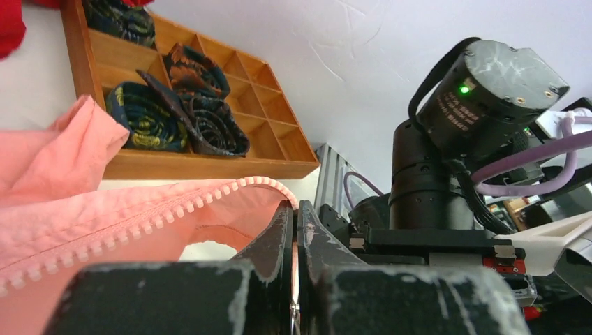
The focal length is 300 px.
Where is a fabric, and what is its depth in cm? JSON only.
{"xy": [138, 111], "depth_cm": 33.7}
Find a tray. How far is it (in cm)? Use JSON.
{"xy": [105, 57], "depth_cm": 36.4}
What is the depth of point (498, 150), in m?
0.21
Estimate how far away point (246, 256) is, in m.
0.08
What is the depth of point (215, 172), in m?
0.40
